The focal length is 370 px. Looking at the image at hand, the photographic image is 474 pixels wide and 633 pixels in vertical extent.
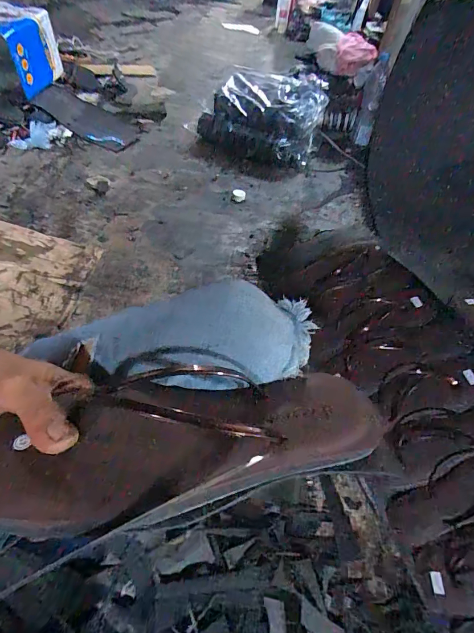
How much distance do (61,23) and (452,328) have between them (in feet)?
8.376

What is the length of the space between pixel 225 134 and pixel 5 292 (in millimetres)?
924

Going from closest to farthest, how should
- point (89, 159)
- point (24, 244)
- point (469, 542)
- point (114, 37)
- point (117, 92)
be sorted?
point (469, 542)
point (24, 244)
point (89, 159)
point (117, 92)
point (114, 37)

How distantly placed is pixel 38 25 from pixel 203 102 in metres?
0.622

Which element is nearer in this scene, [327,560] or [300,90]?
[327,560]

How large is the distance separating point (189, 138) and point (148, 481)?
133.5 cm

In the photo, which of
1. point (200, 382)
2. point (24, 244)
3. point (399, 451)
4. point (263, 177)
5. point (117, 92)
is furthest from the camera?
point (117, 92)

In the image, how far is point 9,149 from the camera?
113.9 cm

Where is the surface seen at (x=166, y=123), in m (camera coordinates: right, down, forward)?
(-0.267, -0.727, 1.350)

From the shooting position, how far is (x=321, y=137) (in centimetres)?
128.5

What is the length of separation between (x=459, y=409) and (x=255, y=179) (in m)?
0.931

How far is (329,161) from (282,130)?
20.8 cm

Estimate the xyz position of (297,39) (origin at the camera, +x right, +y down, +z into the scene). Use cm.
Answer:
(33.3, -152.6, 196.8)

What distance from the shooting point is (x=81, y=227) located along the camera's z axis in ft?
3.211

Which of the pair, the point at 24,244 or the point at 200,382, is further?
the point at 24,244

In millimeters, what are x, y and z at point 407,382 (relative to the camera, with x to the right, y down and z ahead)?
(301, 114, 678)

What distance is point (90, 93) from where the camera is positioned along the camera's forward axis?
1.431 meters

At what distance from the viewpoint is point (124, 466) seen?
0.255m

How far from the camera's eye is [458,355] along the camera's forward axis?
2.124 feet

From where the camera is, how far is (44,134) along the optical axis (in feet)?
4.043

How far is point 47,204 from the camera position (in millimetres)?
1031

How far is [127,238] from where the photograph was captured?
97.3 centimetres

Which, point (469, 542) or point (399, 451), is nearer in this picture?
point (469, 542)
